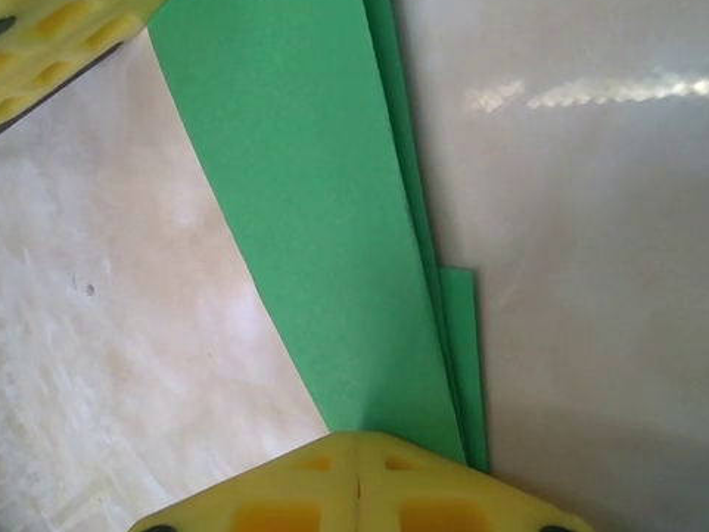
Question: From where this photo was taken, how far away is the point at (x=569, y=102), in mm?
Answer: Looks like 60 mm.

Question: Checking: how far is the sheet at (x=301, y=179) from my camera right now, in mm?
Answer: Depth: 86 mm.

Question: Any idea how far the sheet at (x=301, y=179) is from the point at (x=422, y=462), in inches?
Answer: Roughly 1.7 in.

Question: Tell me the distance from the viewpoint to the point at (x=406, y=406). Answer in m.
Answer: It's roughly 0.085 m from the lens.

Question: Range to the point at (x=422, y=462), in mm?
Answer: Approximately 80 mm.

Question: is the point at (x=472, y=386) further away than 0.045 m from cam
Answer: Yep.

